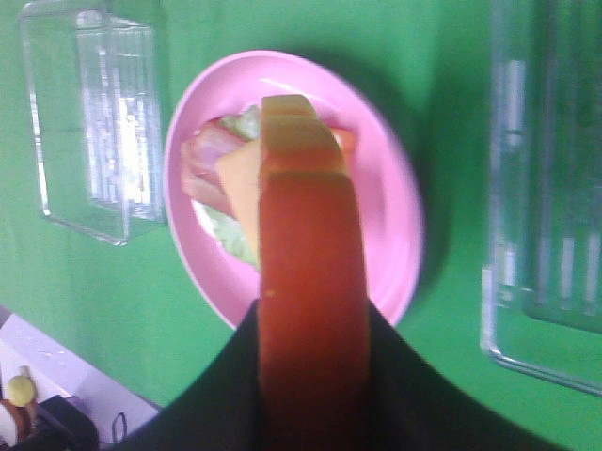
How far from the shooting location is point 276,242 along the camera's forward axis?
0.080 meters

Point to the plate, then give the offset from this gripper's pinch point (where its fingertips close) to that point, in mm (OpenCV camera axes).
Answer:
[391, 202], offset (58, -35, 181)

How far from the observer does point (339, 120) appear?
1.014ft

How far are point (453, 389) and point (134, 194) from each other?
0.424 meters

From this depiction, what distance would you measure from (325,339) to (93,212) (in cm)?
48.6

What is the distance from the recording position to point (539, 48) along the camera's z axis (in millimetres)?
247

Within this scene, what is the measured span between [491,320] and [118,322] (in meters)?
0.402

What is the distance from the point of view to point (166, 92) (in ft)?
1.387

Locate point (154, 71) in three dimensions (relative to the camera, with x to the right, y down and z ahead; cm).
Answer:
(-13.2, -12.3, 42.7)

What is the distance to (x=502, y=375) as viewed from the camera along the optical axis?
0.922ft

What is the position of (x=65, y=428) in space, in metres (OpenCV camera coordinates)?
(-0.272, 0.255, 0.548)

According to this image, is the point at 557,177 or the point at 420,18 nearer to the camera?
the point at 557,177

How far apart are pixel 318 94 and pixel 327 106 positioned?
0.036 feet

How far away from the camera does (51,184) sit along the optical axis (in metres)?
0.536

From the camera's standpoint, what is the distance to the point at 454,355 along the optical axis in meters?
0.298

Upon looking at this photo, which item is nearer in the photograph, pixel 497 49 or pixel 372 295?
pixel 497 49

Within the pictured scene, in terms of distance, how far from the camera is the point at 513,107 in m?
0.258

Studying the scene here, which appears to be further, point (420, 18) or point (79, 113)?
point (79, 113)
